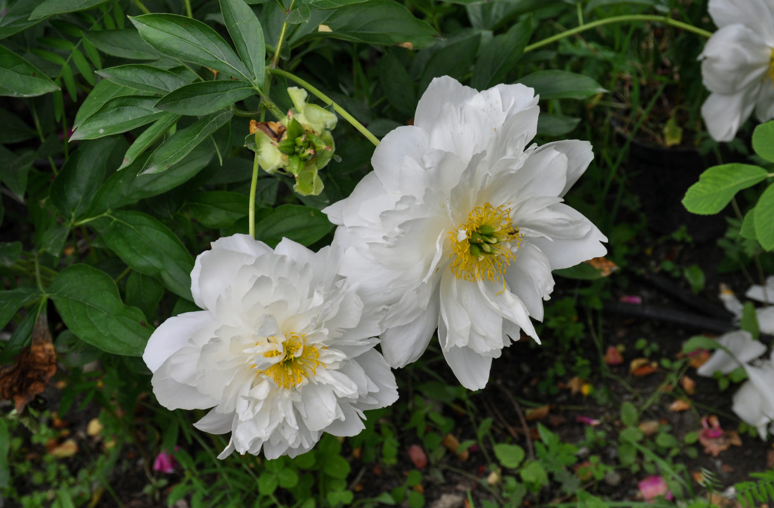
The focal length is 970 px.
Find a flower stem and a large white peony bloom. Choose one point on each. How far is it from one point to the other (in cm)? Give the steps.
Flower stem: pixel (617, 20), depth: about 66.7 cm
Large white peony bloom: pixel (464, 225), depth: about 49.5 cm
Difference across the image: about 18.7 cm
Depth difference = 66.7 - 49.5 = 17.2 cm
Total distance = sqrt(difference across the image^2 + depth difference^2) = sqrt(18.7^2 + 17.2^2) = 25.4 cm
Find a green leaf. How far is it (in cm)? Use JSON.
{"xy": [146, 183], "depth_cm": 55.4}
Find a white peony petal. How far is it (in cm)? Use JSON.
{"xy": [736, 350], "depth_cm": 81.2}
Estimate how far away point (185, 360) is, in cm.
46.1
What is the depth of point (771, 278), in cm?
84.6
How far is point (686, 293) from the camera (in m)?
0.910
